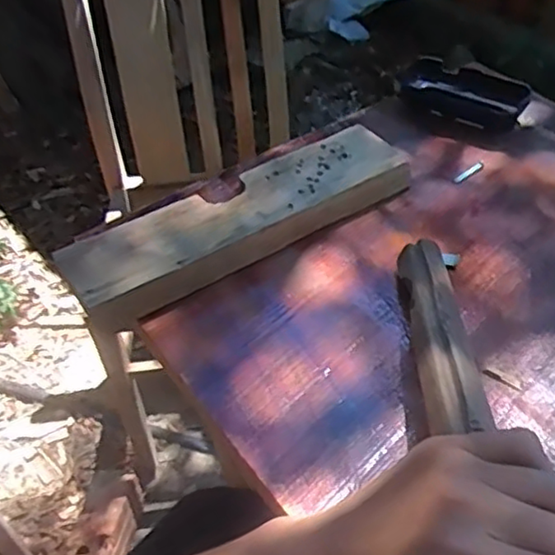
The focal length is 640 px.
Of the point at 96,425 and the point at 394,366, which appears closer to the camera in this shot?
the point at 394,366

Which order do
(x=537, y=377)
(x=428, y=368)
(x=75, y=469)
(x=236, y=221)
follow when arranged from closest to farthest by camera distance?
(x=428, y=368)
(x=537, y=377)
(x=236, y=221)
(x=75, y=469)

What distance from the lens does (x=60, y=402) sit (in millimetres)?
1580

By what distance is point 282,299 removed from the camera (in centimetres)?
41.6

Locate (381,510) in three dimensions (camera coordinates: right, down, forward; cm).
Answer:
(4.0, 9.1, 24.2)

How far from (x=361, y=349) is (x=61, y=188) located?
2.001 meters

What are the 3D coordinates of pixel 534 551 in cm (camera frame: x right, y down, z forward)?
(8.7, 9.2, 20.3)

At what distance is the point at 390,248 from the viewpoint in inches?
17.20

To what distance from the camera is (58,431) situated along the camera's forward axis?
4.866 ft

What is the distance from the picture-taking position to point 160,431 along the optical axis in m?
1.442

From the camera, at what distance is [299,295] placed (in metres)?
0.417

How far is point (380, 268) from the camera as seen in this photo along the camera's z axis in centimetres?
42.7

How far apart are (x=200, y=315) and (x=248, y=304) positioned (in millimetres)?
31

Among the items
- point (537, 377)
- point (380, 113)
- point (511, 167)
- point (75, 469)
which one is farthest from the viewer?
point (75, 469)

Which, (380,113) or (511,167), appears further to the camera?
(380,113)

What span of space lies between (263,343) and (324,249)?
89 mm

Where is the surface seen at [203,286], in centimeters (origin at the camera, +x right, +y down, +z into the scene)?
(-4.7, 0.7, 42.6)

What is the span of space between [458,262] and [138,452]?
3.737 ft

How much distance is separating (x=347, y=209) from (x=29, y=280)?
162.1 cm

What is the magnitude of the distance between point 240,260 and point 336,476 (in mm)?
165

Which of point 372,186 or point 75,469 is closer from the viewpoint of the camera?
point 372,186

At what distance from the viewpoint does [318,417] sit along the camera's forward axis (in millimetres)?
351

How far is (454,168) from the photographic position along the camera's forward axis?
0.498 metres
